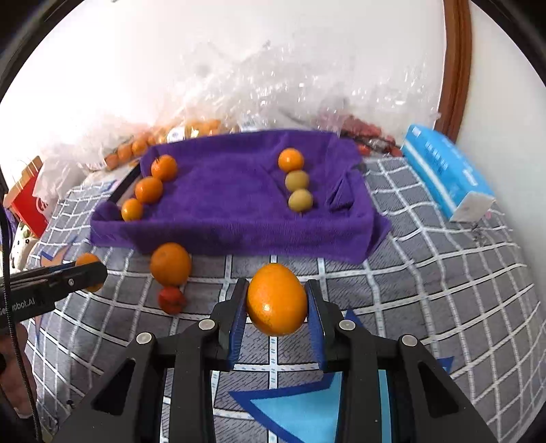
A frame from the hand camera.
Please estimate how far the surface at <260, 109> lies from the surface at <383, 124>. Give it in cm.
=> 24
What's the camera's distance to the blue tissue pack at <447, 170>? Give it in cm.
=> 19
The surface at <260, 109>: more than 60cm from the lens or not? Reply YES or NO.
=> NO
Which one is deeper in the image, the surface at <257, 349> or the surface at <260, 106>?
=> surface at <260, 106>
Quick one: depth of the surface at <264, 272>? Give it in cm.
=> 11
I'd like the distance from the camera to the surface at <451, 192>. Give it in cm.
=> 19
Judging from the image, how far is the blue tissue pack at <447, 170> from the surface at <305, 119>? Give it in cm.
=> 24
